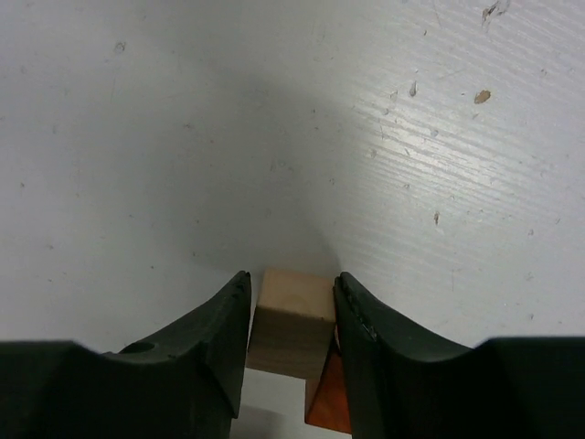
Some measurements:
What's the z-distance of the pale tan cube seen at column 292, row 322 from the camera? Depth: 12.9 cm.
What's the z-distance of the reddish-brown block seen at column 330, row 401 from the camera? Depth: 13.7 cm.
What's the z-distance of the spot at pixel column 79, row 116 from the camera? Depth: 13.0 cm.
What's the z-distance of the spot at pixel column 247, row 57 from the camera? Depth: 12.1 cm.
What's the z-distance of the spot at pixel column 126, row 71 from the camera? Depth: 12.4 cm.
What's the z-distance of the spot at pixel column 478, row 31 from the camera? Depth: 11.5 cm.
